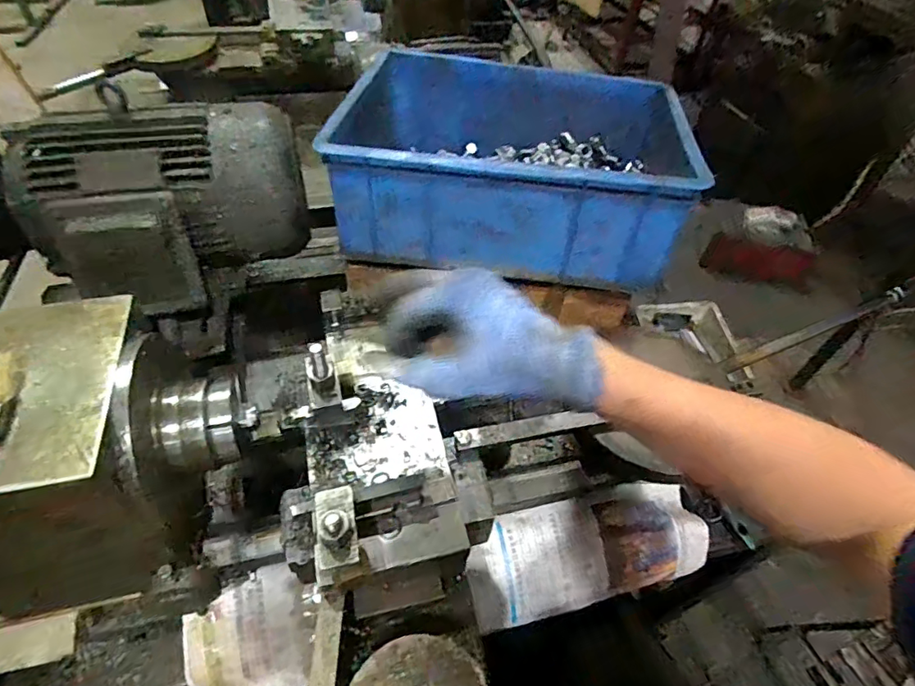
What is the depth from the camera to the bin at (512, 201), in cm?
65.3
